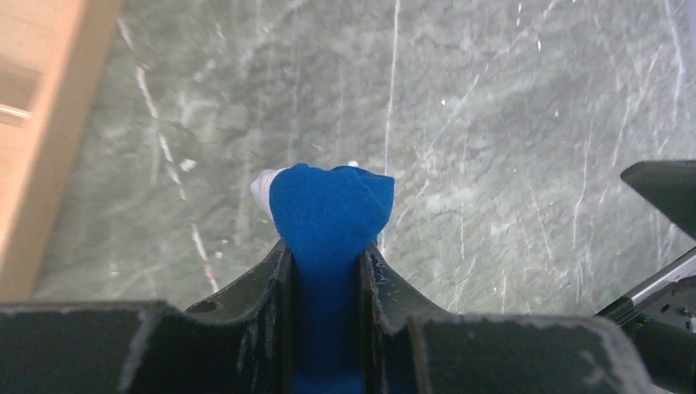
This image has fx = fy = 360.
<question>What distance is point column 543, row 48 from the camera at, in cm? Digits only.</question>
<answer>33.6</answer>
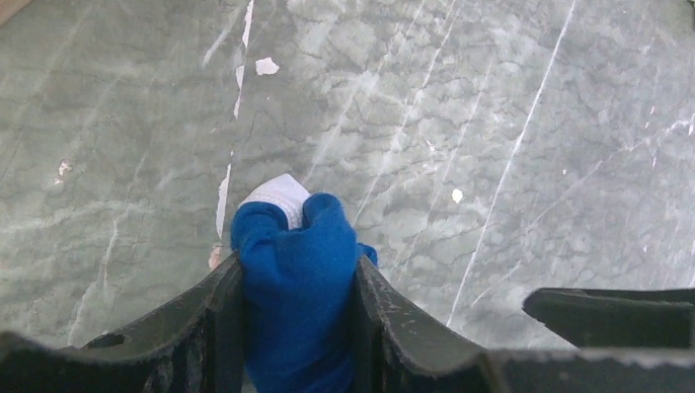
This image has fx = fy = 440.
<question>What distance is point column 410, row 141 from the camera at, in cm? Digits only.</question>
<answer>19.7</answer>
